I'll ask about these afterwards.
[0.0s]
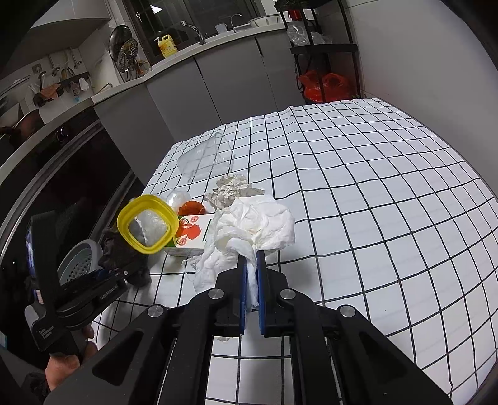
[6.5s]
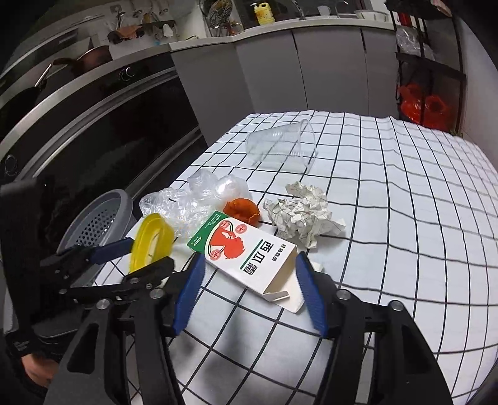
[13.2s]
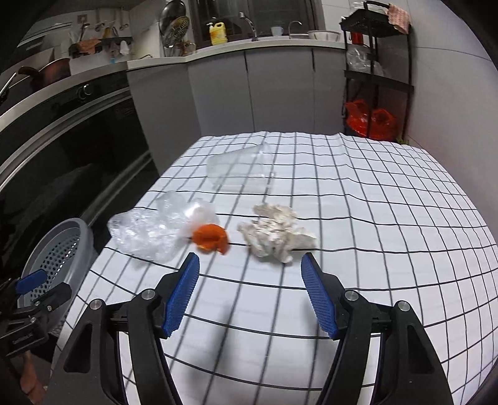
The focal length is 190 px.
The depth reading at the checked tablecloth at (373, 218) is 0.22 m.
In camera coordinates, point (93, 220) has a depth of 0.46 m.
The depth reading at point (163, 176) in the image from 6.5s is 0.65 m.
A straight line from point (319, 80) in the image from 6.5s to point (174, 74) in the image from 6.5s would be 0.72 m long.
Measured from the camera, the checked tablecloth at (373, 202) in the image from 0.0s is 0.20 m away.
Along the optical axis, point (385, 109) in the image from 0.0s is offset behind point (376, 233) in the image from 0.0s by 0.18 m.
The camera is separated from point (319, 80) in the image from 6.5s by 0.79 m.
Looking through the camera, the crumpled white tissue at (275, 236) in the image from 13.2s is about 0.17 m away.
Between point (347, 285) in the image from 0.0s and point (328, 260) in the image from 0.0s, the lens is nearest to point (347, 285) in the image from 0.0s.
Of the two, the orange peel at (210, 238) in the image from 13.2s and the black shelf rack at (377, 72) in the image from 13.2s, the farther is the black shelf rack.
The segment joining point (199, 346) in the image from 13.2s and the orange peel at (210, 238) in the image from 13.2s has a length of 0.12 m.
